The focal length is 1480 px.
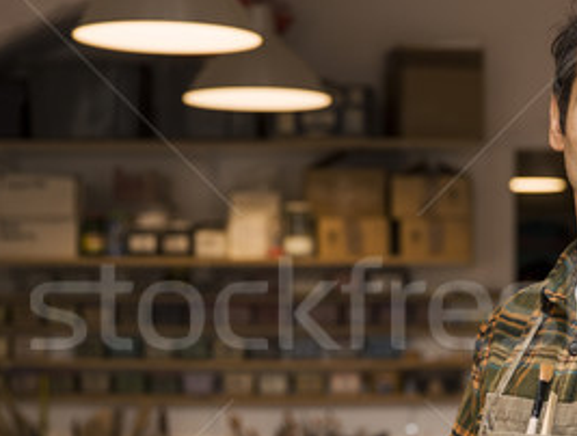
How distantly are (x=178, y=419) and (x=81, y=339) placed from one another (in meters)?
0.52

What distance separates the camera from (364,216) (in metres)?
5.74

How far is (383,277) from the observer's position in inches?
228

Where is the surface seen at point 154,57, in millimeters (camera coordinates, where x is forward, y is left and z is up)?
(5913, 527, 633)

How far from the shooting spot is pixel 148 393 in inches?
230

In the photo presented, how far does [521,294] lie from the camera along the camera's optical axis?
1903mm

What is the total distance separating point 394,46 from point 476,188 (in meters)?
0.66

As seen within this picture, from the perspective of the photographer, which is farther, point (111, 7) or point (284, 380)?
point (284, 380)

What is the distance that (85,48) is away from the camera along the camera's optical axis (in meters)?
5.97

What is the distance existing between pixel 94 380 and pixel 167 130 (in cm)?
104

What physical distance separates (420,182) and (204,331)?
103 centimetres

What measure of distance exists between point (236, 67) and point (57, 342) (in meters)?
2.24

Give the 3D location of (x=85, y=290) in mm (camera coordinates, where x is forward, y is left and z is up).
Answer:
(5916, 807, -289)

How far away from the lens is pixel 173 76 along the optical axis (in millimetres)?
5792

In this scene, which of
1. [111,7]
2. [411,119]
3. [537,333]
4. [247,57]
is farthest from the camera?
[411,119]

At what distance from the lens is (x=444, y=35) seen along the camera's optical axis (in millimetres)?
6057

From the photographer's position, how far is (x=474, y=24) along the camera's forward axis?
6.05 metres

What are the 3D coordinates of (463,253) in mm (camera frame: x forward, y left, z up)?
(5627, -666, -135)

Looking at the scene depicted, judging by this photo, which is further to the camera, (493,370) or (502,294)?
(502,294)

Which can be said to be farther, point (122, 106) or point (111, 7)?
point (122, 106)

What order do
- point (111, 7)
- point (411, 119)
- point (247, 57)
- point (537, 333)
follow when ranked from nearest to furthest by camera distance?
point (537, 333), point (111, 7), point (247, 57), point (411, 119)

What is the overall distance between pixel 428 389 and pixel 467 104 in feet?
3.70

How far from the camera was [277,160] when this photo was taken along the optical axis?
6.06m
